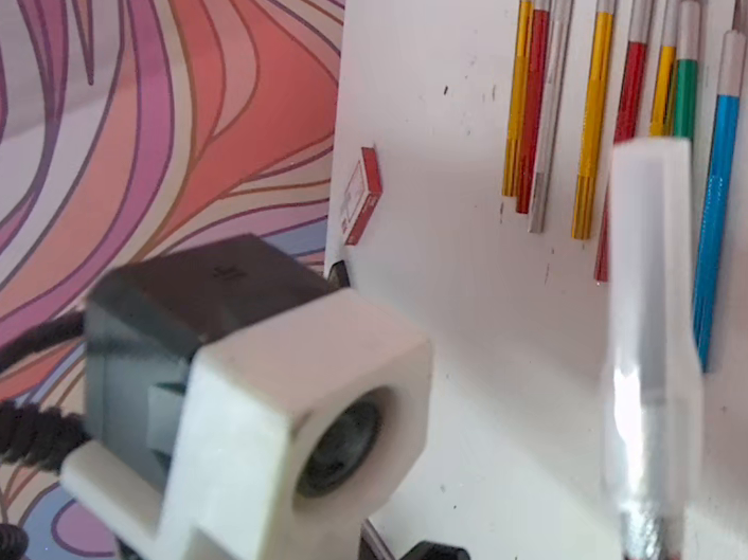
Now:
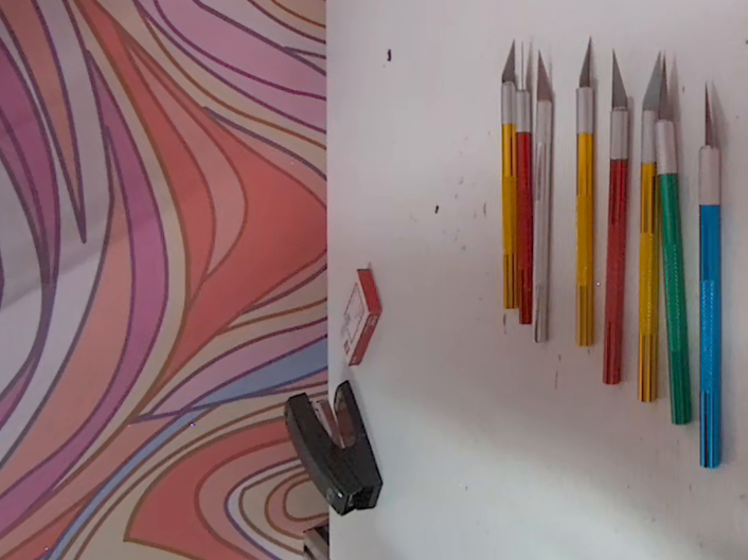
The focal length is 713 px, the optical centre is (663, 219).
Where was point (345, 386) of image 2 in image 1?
[340, 266]
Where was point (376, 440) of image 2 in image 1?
hidden
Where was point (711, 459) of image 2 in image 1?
[697, 366]
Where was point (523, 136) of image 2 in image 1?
[541, 14]
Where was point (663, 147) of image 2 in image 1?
[686, 31]
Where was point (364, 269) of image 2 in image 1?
[369, 148]
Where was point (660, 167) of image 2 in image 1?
[680, 52]
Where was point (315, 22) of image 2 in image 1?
out of view
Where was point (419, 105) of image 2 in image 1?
out of view
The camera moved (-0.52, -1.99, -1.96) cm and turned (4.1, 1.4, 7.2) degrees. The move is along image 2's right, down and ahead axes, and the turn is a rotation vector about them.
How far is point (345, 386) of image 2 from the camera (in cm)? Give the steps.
In image 1: (340, 266)
Lens distortion: small, but non-square pixels can throw off triangulation
Estimated depth ≈ 59.7 cm
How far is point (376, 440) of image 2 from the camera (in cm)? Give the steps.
In image 1: hidden, so can't triangulate
Estimated depth ≈ 55.4 cm
